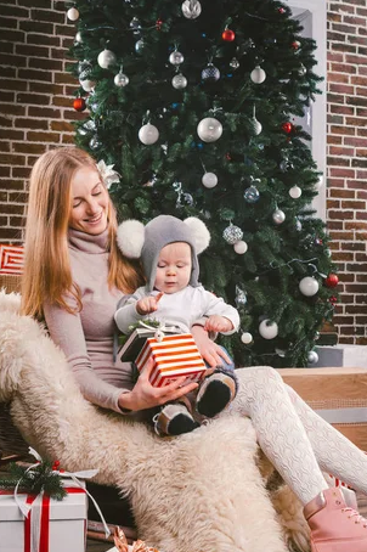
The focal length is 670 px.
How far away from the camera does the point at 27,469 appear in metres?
1.55

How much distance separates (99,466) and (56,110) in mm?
2974

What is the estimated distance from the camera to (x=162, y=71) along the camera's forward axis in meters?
2.66

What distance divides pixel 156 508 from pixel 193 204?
1368mm

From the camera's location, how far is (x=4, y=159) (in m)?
3.96

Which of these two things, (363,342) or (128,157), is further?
(363,342)

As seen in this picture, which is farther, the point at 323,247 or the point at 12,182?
the point at 12,182

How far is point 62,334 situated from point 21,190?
2468 mm

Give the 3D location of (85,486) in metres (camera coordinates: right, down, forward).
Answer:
(-0.24, 0.52, 1.65)

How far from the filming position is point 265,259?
273 cm

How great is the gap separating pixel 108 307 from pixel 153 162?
923mm

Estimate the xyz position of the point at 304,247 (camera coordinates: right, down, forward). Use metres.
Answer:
(0.51, -0.12, 2.84)

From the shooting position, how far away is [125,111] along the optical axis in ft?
8.78

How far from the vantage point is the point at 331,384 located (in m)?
2.44

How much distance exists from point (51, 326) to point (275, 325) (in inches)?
48.4

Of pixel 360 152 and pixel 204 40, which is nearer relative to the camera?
pixel 204 40

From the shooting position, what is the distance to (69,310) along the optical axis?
173cm

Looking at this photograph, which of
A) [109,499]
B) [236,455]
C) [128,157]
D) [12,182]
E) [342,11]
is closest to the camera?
[236,455]

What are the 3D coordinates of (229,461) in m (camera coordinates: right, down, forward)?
(0.10, 0.41, 1.48)

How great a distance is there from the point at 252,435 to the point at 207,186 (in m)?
1.27

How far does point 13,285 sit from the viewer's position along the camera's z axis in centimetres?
258

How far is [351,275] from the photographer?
15.6ft

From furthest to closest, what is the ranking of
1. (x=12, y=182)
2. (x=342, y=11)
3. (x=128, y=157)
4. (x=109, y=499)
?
(x=342, y=11), (x=12, y=182), (x=128, y=157), (x=109, y=499)
